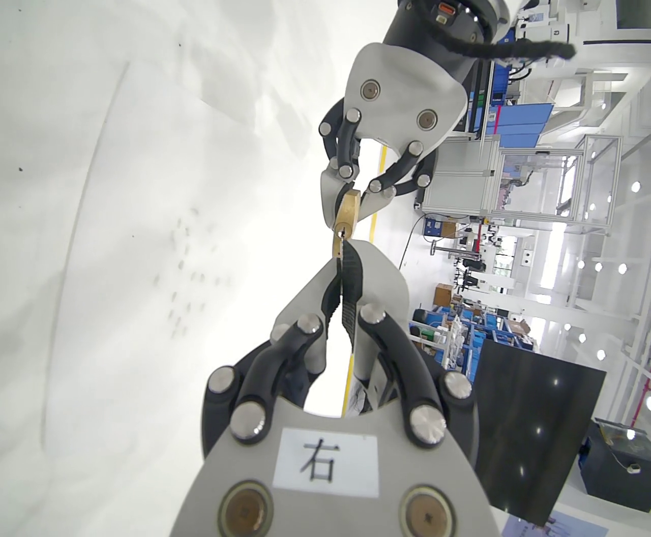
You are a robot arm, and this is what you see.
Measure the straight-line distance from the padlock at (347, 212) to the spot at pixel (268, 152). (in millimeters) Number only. 172
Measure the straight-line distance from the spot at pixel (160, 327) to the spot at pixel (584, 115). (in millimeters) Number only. 6541
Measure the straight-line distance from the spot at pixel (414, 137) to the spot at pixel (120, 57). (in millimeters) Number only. 209
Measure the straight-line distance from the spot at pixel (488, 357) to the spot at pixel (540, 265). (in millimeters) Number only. 4509
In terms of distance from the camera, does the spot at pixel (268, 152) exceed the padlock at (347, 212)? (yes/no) Yes.
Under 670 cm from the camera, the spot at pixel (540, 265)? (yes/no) Yes.
